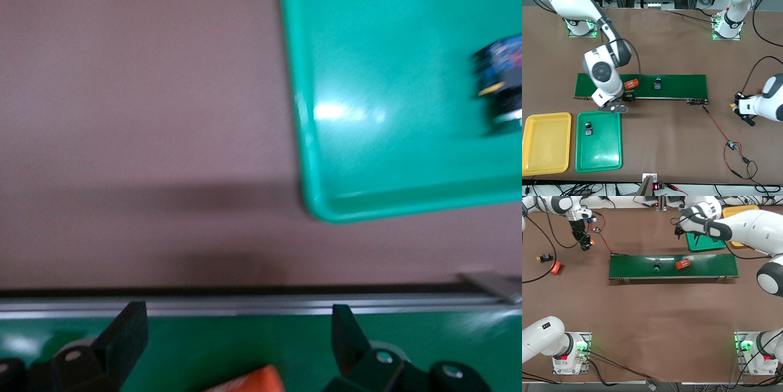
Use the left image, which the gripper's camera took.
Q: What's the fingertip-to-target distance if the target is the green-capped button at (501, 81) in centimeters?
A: 27.9 cm
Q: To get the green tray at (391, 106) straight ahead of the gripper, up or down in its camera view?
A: Up
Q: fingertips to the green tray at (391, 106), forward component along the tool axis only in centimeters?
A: 14.2 cm
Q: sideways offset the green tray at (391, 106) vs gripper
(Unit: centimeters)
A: Right 13.1 cm
